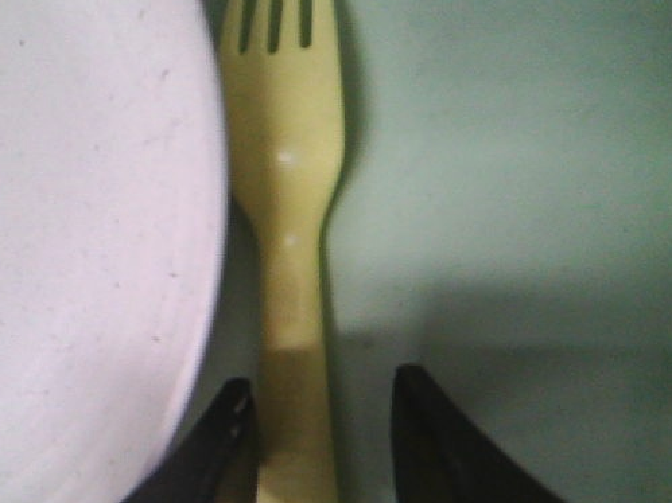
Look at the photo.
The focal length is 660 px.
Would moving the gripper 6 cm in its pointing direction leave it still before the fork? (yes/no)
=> No.
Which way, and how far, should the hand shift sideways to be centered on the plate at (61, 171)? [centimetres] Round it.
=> Best guess: 6 cm to the left.
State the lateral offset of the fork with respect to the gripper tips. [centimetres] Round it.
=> Close to 1 cm to the left.
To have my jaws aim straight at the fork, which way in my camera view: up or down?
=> Up, toward the fork.
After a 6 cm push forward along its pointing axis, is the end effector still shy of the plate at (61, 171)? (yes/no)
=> No.
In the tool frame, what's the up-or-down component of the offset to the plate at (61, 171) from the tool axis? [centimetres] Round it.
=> That's 4 cm up, gripper frame.
